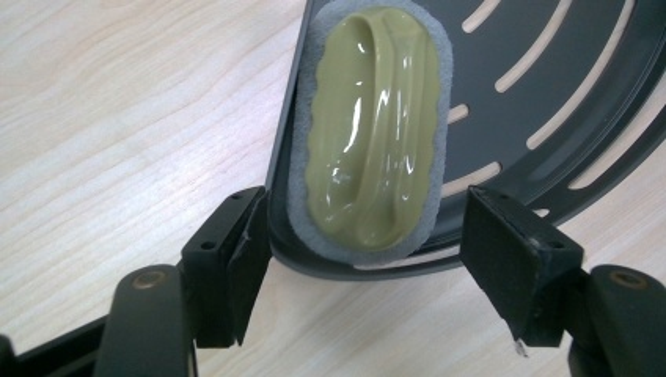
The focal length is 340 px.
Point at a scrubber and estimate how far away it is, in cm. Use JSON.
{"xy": [371, 131], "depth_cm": 14.9}
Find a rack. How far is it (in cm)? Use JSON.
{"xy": [550, 95], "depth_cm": 20.9}
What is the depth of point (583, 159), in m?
0.211
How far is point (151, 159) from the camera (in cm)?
18.0
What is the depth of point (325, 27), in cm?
16.9
